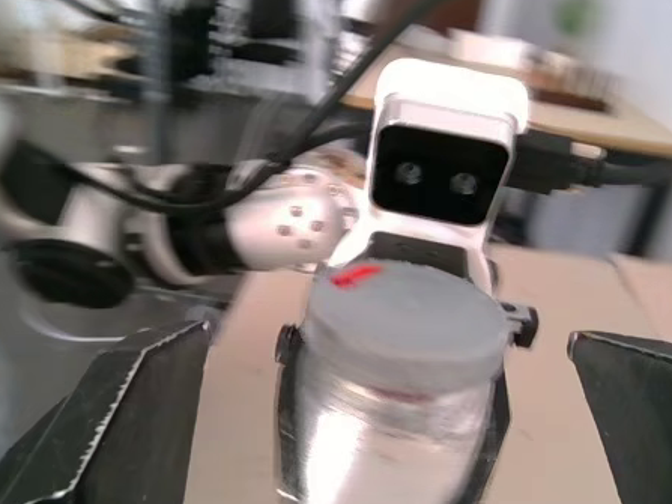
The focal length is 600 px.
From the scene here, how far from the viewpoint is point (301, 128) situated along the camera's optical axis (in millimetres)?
237

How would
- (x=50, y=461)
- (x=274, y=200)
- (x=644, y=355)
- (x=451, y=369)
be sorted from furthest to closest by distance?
(x=274, y=200) > (x=451, y=369) > (x=644, y=355) > (x=50, y=461)

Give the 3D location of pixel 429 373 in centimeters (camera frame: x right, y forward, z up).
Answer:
(1.9, 11.9, -2.5)

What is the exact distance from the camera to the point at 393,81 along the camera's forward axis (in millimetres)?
178

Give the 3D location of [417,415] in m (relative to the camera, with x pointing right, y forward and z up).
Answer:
(0.017, 0.120, -0.034)

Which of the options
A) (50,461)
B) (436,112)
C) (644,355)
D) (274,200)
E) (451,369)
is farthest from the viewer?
(274,200)

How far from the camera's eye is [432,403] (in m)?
0.120

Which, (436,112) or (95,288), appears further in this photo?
(95,288)

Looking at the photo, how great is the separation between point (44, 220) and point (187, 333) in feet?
0.791

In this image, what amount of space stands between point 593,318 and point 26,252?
0.477 m

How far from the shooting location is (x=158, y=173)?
1.039 feet

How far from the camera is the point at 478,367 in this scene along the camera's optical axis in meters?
0.124

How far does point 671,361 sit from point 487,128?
0.105 m

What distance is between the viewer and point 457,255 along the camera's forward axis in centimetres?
19.2

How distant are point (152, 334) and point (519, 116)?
128 millimetres

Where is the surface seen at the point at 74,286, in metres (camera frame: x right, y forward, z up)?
(-0.137, 0.314, -0.018)

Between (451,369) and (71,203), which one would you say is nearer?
(451,369)

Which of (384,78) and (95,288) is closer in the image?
(384,78)

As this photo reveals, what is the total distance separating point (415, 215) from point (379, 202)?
13 millimetres

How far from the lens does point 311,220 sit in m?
0.295

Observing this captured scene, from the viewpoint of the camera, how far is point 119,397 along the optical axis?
67 mm

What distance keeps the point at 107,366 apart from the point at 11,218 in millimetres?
260

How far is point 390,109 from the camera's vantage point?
0.175 metres
